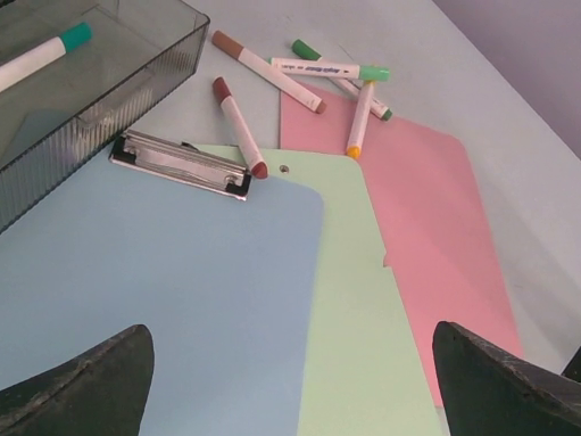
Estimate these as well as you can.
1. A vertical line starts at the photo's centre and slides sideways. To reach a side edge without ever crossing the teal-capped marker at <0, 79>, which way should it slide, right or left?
Right.
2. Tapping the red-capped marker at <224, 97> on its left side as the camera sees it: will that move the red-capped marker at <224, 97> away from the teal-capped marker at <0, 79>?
Yes.
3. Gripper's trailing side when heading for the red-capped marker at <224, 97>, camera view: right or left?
Right.
